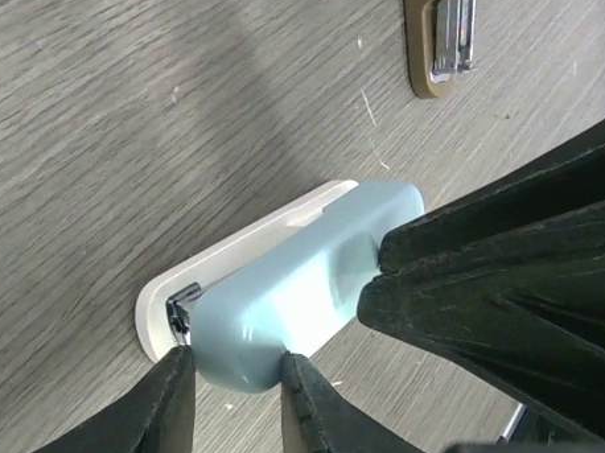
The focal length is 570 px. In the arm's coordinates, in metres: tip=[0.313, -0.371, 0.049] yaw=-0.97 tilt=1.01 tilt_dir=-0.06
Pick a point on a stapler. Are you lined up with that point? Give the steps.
Stapler: at (300, 283)
Spot straight below the gripper: (234, 359)
Error right in the image ≈ 0.017 m
Error up in the image ≈ 0.019 m
Image right, in the arm's axes = (cos(yaw), sin(yaw)) = (cos(-0.97), sin(-0.97)) = (0.565, -0.825)
Image up, in the arm's axes = (-sin(yaw), cos(yaw)) = (0.825, 0.565)
Move = error right · image right + error up · image up = 0.017 · (0.565, -0.825) + 0.019 · (0.825, 0.565) = (0.025, -0.003) m
New position = tip + move = (0.313, -0.371) + (0.025, -0.003) = (0.338, -0.374) m
Distance to move = √(0.025² + (-0.003)²) = 0.025 m
Lined up (within 0.02 m)? 0.025 ≥ 0.02, so no
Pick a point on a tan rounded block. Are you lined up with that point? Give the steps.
Tan rounded block: at (444, 29)
Spot straight below the gripper: (234, 359)
Error right in the image ≈ 0.132 m
Error up in the image ≈ 0.112 m
Image right, in the arm's axes = (cos(yaw), sin(yaw)) = (cos(-0.97), sin(-0.97)) = (0.565, -0.825)
Image up, in the arm's axes = (-sin(yaw), cos(yaw)) = (0.825, 0.565)
Move = error right · image right + error up · image up = 0.132 · (0.565, -0.825) + 0.112 · (0.825, 0.565) = (0.167, -0.046) m
New position = tip + move = (0.313, -0.371) + (0.167, -0.046) = (0.480, -0.417) m
Distance to move = √(0.167² + (-0.046)²) = 0.173 m
Lined up (within 0.02 m)? 0.173 ≥ 0.02, so no
